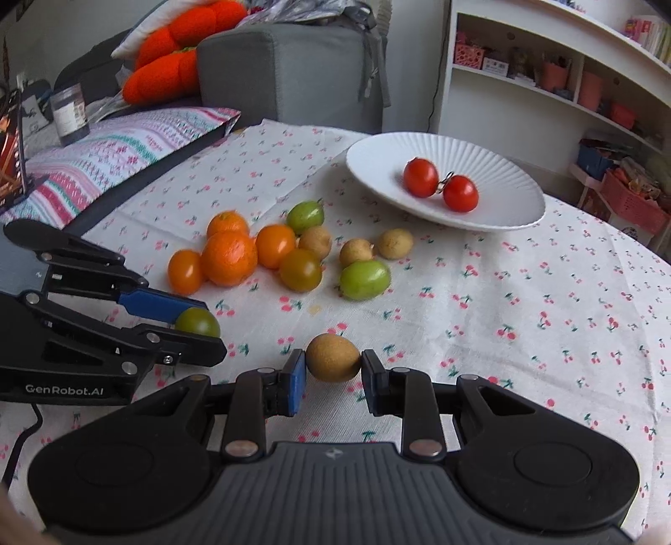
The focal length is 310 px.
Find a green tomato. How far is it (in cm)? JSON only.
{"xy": [364, 278], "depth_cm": 20.6}
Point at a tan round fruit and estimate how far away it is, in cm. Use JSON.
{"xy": [331, 358], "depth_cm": 13.9}
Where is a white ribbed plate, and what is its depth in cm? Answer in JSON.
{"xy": [511, 203], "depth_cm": 27.5}
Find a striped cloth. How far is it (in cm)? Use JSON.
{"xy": [120, 146], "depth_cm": 32.9}
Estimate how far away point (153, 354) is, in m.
0.119
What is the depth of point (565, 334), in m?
0.191
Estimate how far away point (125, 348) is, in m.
0.107
